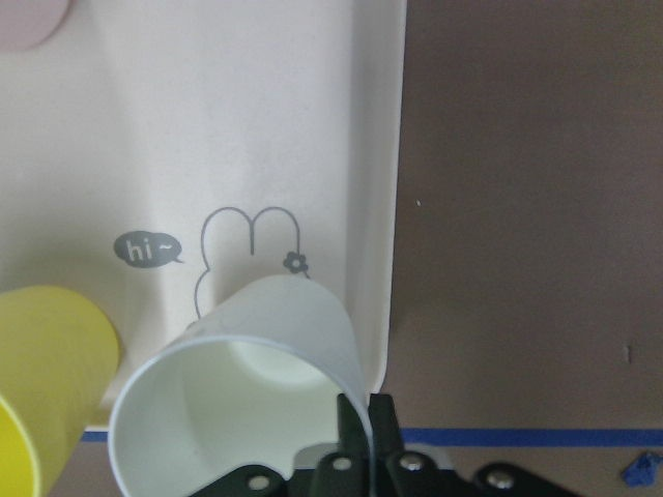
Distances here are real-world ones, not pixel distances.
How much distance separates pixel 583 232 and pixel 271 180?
0.446 feet

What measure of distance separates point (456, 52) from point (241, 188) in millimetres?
102

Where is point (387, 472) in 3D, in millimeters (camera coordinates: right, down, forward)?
(13, 52, 112)

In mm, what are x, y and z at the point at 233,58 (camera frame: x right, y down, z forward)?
(-39, -75, 186)

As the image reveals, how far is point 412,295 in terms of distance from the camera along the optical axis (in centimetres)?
21.4

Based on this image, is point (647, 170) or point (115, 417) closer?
point (115, 417)

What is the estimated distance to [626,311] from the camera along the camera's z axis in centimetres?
21.8

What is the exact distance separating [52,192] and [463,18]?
0.589 ft

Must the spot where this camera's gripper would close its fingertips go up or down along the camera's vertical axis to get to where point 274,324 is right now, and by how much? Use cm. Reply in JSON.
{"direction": "up", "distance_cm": 3.5}

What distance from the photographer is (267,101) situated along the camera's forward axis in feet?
0.626

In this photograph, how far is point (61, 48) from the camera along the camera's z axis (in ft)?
0.602

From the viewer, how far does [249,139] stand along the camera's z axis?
0.637 feet

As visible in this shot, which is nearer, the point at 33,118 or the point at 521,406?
the point at 33,118

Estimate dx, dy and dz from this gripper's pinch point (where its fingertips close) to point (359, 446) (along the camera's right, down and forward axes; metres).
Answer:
(-0.006, -0.007, -0.036)

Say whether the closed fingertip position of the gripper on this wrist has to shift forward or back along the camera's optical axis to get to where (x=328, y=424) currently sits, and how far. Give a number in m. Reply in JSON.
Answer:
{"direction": "forward", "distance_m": 0.025}

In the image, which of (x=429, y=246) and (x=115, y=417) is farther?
(x=429, y=246)

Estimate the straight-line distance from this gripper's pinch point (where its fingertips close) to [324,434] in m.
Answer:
0.029

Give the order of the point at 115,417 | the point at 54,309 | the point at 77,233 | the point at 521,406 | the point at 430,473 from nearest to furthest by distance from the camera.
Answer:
the point at 430,473
the point at 115,417
the point at 54,309
the point at 77,233
the point at 521,406

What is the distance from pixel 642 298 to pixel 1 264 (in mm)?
282

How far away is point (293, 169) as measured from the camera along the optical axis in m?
0.198

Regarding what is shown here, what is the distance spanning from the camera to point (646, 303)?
0.713 feet

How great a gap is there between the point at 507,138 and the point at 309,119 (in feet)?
0.268

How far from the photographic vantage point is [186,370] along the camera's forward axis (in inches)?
7.28

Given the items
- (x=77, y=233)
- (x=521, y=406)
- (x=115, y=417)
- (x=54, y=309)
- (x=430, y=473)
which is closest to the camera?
(x=430, y=473)

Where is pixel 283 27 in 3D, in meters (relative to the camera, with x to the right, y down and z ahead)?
(-0.019, -0.085, 0.184)

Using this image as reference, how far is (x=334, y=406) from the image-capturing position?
0.193m

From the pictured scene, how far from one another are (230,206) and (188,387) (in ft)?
0.243
